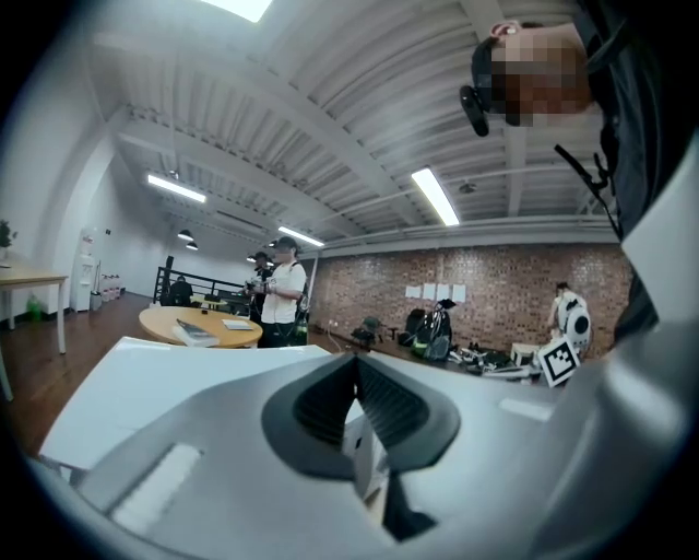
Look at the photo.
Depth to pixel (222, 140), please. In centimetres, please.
156.6

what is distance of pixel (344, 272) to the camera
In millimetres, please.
4375

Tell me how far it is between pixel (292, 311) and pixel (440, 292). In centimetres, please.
247.8

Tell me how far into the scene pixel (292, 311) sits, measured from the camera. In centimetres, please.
148.3

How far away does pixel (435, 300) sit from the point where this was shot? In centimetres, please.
272.3

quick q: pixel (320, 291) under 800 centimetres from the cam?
Yep

